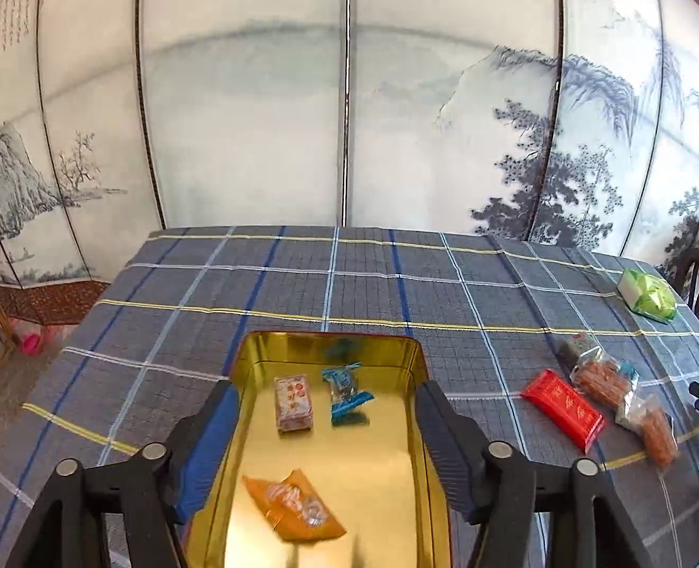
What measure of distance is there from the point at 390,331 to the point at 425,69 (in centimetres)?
56.4

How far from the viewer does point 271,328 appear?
39.0 centimetres

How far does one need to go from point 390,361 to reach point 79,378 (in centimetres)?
38.4

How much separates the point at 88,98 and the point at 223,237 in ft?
2.12

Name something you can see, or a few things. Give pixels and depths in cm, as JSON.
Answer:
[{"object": "red packet", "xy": [562, 410], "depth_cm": 28.2}]

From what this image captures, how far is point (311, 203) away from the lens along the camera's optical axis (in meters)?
0.77

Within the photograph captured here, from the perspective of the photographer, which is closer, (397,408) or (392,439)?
(392,439)

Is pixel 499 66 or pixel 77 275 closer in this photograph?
pixel 499 66

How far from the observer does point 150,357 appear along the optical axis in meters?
0.33

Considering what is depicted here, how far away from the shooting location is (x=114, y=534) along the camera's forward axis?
0.16 m

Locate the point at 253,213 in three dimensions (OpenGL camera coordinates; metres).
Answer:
(-0.239, 0.179, -0.781)

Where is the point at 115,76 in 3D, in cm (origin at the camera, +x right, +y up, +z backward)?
(-58.3, 55.0, -53.9)

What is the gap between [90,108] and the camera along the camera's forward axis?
1.928ft

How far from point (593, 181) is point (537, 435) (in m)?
0.79

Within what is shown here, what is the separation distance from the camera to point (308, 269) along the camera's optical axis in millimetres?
503

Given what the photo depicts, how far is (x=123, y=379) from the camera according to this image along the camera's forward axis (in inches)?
11.81

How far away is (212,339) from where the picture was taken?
0.37 meters

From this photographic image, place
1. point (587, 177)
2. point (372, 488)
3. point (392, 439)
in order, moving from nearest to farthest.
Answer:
point (372, 488)
point (392, 439)
point (587, 177)
